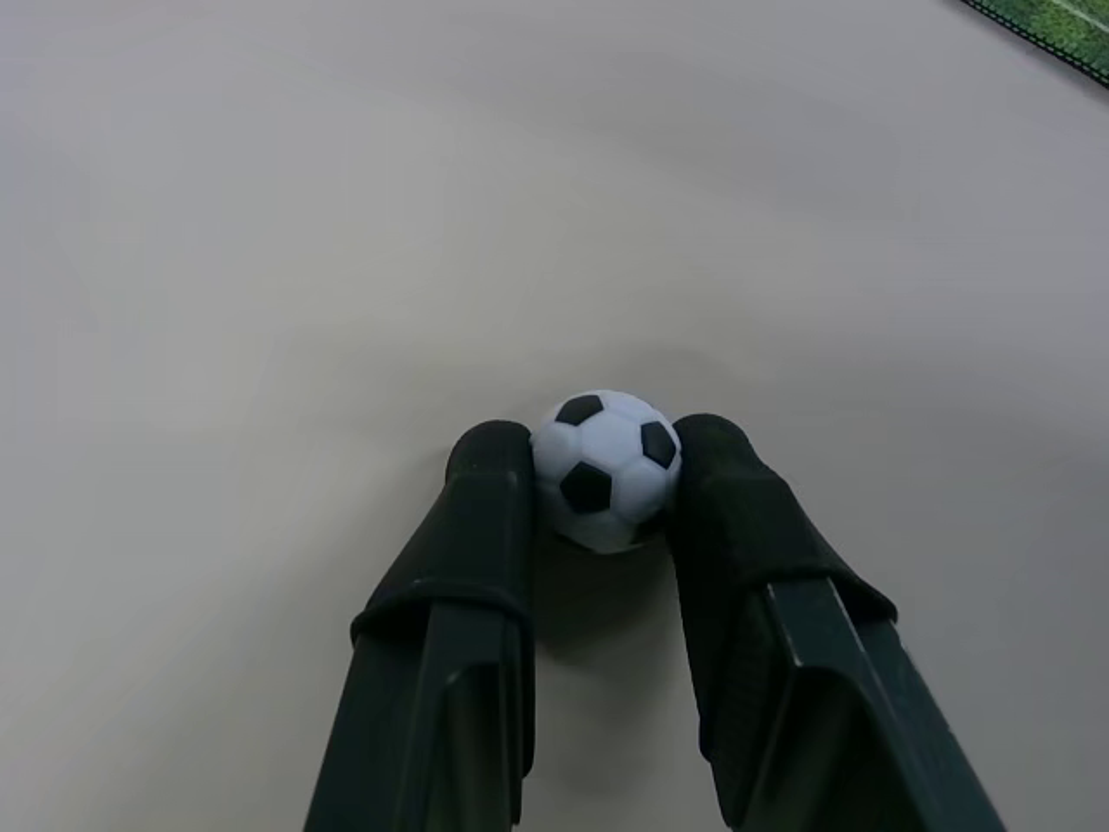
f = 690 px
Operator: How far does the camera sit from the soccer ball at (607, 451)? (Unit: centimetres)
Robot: about 8.3 centimetres
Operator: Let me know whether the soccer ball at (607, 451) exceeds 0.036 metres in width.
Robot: no
